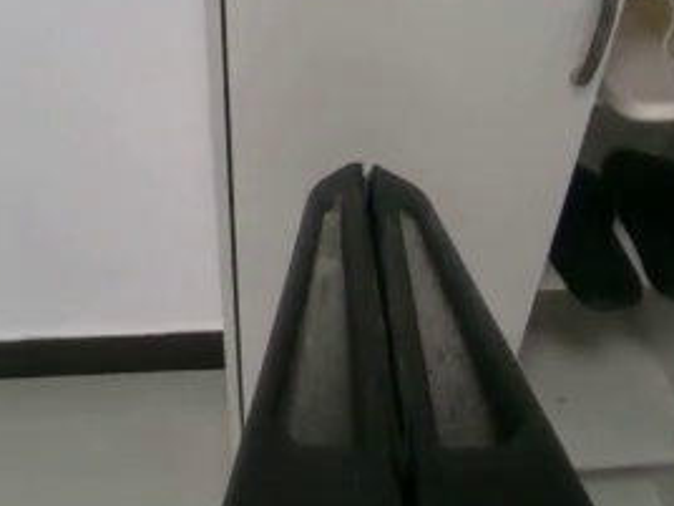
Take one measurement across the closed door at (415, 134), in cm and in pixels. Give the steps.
Physical size ≈ 25.0 cm
Edges: (227, 134), (582, 134)
Size in the image = 582 - 227 = 355 px
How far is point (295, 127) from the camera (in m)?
0.55
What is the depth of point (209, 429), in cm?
108.9
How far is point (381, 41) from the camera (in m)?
0.51
